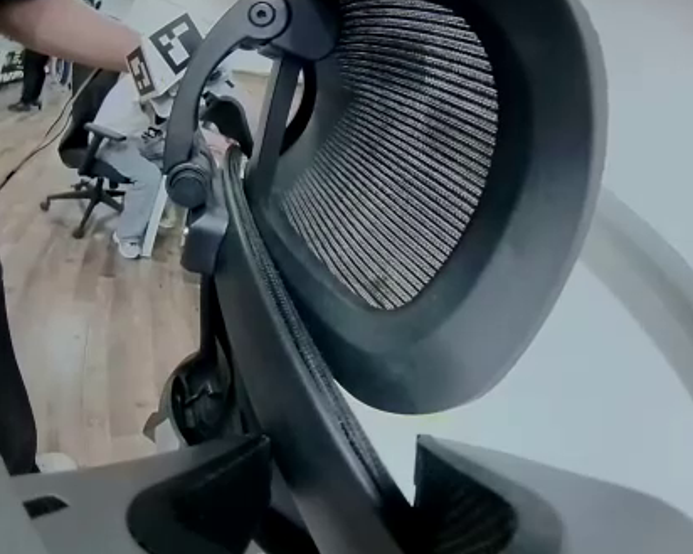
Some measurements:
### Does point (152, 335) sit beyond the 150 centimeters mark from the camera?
no

